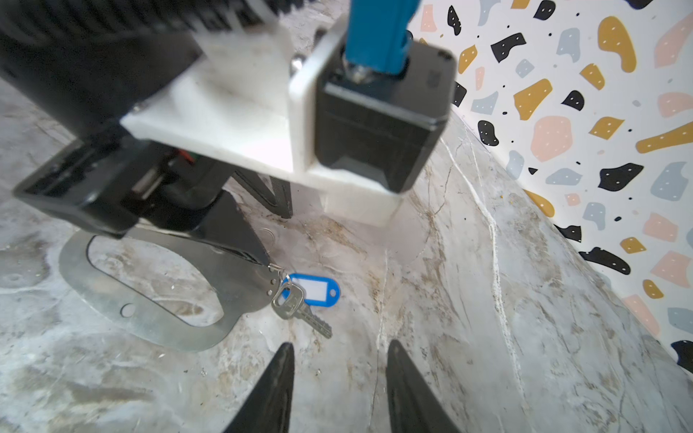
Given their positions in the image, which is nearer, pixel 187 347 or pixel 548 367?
pixel 187 347

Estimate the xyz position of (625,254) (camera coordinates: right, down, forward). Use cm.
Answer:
(39.8, 5.1, 35.8)

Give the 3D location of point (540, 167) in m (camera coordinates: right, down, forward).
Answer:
(0.313, -0.074, 0.400)

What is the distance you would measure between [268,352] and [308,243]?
86 millimetres

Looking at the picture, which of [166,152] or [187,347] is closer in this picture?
[166,152]

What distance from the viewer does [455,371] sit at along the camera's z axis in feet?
0.708

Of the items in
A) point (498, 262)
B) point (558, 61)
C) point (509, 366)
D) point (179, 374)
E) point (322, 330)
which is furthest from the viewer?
point (558, 61)

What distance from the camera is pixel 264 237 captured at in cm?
21.1

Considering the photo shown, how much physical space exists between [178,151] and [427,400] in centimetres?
10.4

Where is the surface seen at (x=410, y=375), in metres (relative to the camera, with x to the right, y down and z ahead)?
(0.019, 0.045, 0.074)

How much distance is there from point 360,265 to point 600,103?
0.383 metres

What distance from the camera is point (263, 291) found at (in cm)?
19.0

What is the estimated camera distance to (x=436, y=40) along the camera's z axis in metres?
0.452

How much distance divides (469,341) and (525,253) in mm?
160

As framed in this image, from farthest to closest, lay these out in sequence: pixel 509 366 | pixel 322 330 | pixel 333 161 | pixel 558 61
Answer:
pixel 558 61 > pixel 509 366 > pixel 322 330 > pixel 333 161

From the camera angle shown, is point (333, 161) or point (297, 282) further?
point (297, 282)

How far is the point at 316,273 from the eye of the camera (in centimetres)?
21.2

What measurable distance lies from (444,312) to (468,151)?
0.254m

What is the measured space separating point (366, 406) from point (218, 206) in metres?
0.171

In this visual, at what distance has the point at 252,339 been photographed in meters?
0.173

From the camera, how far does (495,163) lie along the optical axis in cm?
39.9

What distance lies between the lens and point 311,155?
69mm

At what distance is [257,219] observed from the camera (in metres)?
0.216
